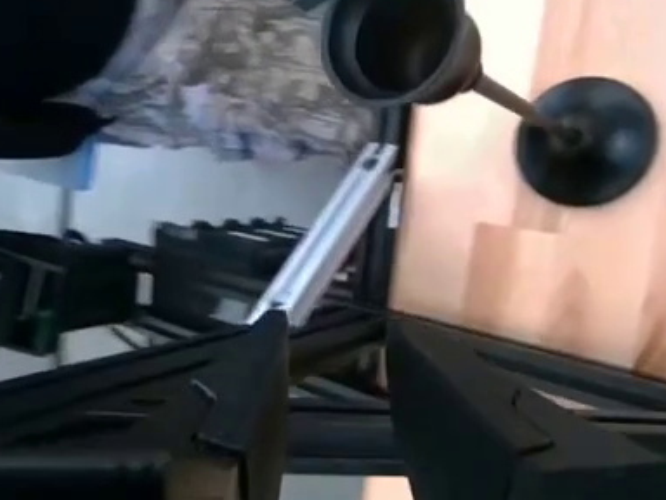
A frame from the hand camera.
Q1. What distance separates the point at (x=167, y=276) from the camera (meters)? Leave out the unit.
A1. 0.477

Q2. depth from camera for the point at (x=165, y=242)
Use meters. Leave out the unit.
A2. 0.500

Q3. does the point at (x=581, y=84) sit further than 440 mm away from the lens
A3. No.

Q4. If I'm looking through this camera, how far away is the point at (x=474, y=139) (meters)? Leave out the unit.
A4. 0.341

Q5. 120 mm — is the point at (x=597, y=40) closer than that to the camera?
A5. No.

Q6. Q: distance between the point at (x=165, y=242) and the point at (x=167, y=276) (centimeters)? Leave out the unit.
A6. 3.9

